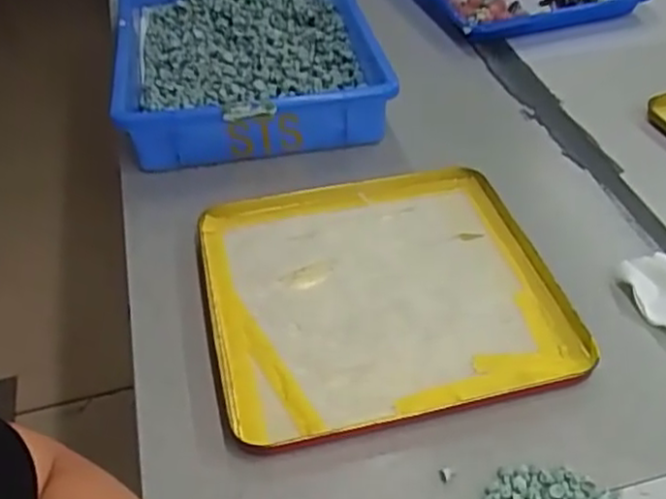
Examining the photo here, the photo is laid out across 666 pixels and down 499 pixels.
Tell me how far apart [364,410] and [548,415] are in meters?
0.12

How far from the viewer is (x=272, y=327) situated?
1.678 ft

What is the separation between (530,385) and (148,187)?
39.8cm

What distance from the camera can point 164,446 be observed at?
1.445ft

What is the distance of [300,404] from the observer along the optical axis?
1.481 ft

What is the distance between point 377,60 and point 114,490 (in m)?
0.51

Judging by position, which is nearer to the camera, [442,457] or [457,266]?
[442,457]

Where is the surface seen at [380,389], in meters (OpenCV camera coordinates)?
(0.031, 0.091, 0.457)

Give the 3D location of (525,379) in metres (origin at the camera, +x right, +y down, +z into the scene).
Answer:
(0.122, 0.083, 0.446)

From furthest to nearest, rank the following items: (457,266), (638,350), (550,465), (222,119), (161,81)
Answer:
(161,81) → (222,119) → (457,266) → (638,350) → (550,465)

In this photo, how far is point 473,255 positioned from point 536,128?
0.22m

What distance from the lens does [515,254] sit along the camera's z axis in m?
0.54

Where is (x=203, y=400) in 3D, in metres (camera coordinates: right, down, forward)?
(-0.084, 0.099, 0.469)

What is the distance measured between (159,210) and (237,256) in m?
0.12

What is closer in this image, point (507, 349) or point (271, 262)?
point (507, 349)

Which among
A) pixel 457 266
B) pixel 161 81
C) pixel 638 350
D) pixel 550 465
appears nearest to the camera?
pixel 550 465

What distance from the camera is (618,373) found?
457 millimetres

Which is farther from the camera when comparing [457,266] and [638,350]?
[457,266]

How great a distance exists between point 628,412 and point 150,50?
653 mm

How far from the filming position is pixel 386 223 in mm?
596

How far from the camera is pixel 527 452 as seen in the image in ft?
1.35

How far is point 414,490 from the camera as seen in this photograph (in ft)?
1.32

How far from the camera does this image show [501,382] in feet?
1.46
